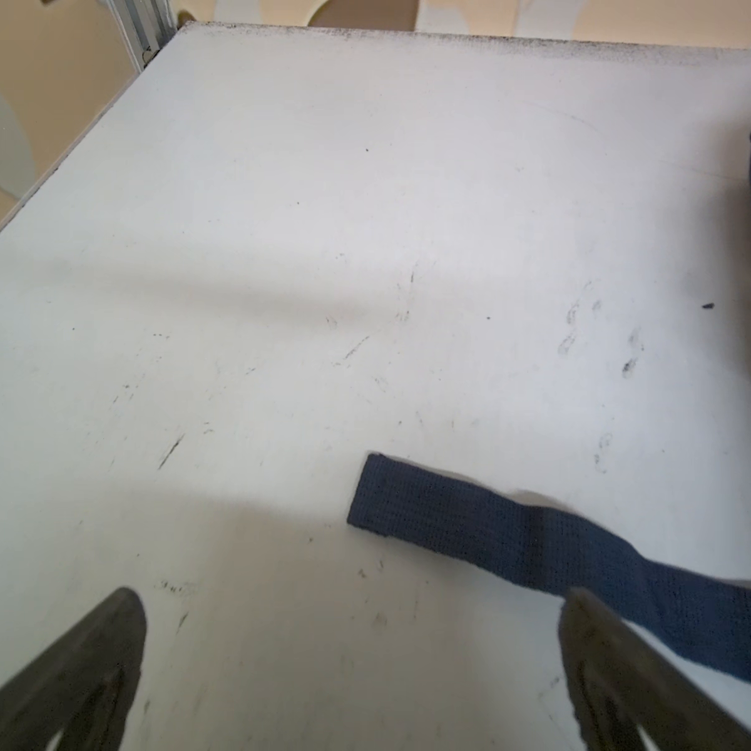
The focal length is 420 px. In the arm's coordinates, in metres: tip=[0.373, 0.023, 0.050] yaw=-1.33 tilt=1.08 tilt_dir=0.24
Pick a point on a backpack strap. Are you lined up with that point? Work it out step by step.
Backpack strap: pixel (566, 552)
Where the gripper would land if lowered straight down: (355, 631)
Offset right in the image: about 0.067 m
Offset up in the image: about 0.018 m
Image right, in the arm's axes = (cos(yaw), sin(yaw)) = (cos(-1.33), sin(-1.33)) = (0.238, -0.971)
Image up, in the arm's axes = (-sin(yaw), cos(yaw)) = (0.971, 0.238)
Move = offset right * image right + offset up * image up = 0.067 * (0.238, -0.971) + 0.018 * (0.971, 0.238) = (0.033, -0.061) m
Target = tip + move = (0.373, 0.023) + (0.033, -0.061) = (0.406, -0.038) m
Length of the move = sqrt(0.033^2 + (-0.061)^2) = 0.069 m
Lined up (within 0.02 m)? 0.069 >= 0.02, so no
